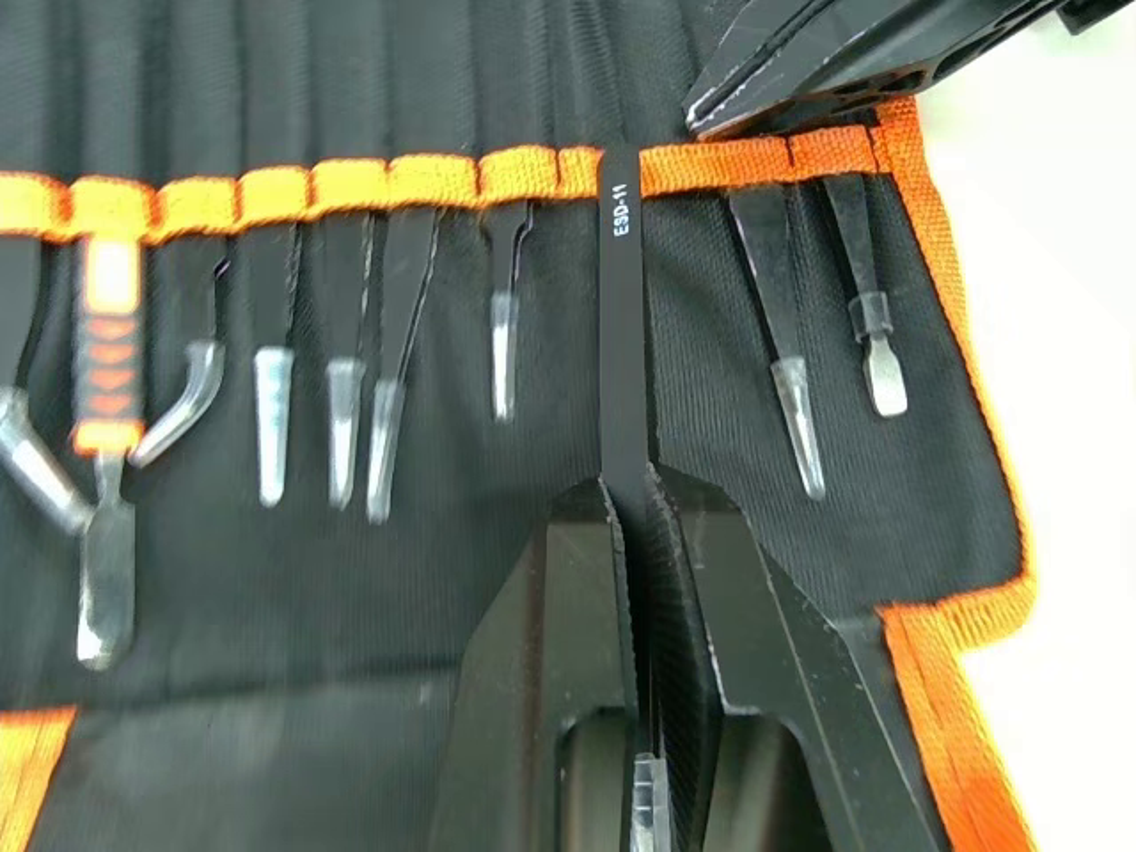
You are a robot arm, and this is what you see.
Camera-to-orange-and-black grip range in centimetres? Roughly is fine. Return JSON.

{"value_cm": 12}

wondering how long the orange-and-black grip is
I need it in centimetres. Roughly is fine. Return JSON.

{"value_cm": 4}

